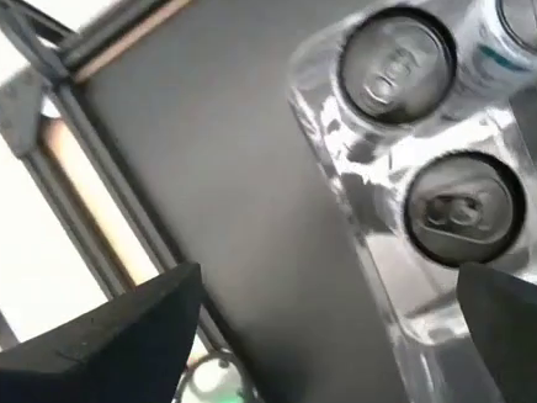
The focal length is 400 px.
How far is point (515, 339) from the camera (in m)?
0.084
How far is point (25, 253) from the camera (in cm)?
36.4
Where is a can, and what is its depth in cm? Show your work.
Pixel: (397, 61)
Edges: (343, 48), (451, 84)
Apparent size = √((451 − 343)² + (84 − 48)²) = 114 px
Physical size ≈ 5.1 cm
Depth = focal length × physical size / apparent size = 400 × 5.1 / 114 = 17.9 cm
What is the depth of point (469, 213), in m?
0.179
